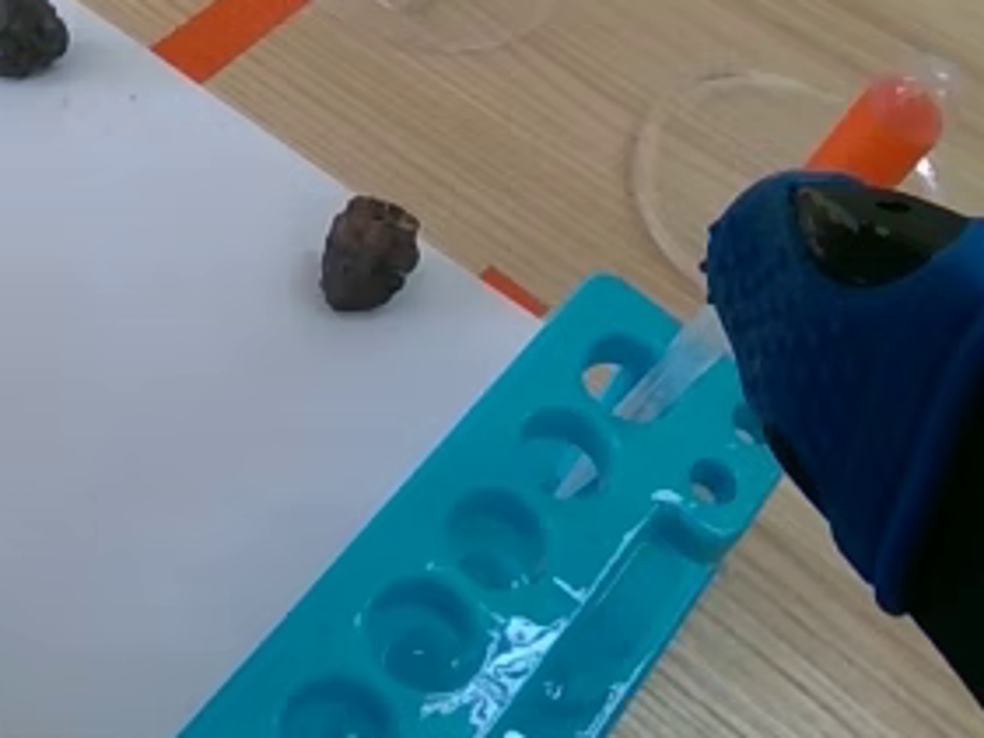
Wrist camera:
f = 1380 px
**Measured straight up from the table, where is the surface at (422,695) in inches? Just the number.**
2.8

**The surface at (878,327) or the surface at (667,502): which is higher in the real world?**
surface at (878,327)

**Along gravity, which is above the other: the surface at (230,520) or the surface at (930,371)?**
surface at (930,371)

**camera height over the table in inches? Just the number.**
11.2

